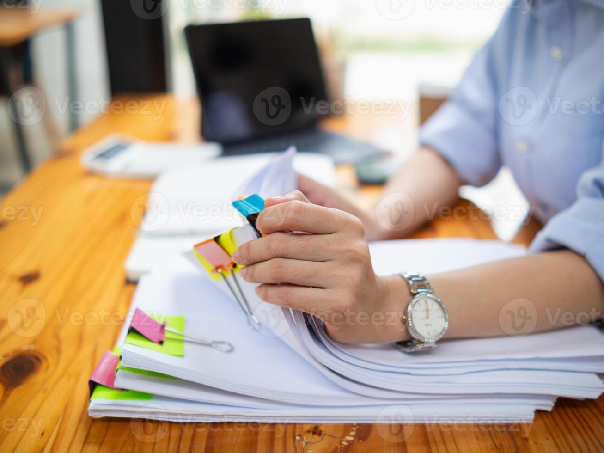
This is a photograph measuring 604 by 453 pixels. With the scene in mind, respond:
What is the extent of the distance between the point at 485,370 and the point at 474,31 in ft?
16.7

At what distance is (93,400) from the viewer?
0.44 m

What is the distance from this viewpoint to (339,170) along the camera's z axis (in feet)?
3.37

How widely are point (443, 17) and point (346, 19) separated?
3.03ft

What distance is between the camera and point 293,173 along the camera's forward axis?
0.60 meters

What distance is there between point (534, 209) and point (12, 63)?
257 centimetres

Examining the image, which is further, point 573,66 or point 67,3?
point 67,3

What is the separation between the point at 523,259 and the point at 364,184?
1.48ft

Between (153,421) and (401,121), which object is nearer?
(153,421)

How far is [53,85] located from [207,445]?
3840 mm

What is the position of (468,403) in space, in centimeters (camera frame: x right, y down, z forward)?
(16, 17, 47)

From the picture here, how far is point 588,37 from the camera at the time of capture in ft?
2.30

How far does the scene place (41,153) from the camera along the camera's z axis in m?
3.23

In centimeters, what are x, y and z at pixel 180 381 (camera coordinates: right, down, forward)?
(-11, 15, 46)

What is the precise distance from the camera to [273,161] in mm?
528

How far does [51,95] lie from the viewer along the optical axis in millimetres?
3541

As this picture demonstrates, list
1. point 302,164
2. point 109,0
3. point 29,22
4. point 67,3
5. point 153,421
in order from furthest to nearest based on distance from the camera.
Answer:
point 67,3, point 29,22, point 109,0, point 302,164, point 153,421

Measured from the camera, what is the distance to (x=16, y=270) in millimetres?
682

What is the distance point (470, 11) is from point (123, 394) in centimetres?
396

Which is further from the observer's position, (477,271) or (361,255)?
(477,271)

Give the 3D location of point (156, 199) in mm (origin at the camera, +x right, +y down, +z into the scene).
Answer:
(-231, -42, 779)

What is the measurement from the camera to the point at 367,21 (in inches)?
155

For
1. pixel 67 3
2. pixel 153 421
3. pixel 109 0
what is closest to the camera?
pixel 153 421
